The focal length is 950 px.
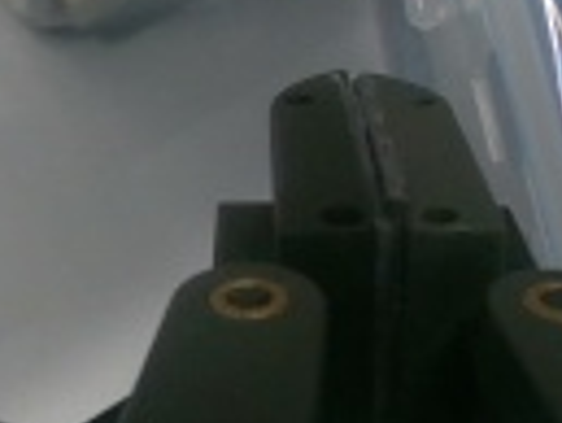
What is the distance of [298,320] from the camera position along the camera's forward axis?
7.6 centimetres

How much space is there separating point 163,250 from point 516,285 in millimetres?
76

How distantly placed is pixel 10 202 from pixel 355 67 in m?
0.059

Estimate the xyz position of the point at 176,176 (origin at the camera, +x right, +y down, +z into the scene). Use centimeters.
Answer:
(-1.6, -0.6, 14.9)

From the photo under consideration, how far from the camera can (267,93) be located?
154 mm

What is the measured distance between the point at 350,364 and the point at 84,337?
6.6cm

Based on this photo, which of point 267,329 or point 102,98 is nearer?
point 267,329

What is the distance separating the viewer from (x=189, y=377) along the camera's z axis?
0.069 metres

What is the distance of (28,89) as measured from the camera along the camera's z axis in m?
0.150

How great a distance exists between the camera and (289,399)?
6.7 cm

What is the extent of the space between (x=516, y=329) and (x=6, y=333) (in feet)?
0.293

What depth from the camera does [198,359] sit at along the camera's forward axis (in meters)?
0.071

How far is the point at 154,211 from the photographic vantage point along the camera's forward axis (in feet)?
0.484

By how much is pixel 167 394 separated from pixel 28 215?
85mm

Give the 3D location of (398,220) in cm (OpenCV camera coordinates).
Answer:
(1.1, 0.1, 8.6)

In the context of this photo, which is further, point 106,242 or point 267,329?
point 106,242

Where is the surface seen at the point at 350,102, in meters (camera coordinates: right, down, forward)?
(0.008, -0.013, 0.112)

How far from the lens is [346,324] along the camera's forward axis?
3.39 inches

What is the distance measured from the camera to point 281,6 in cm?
15.8
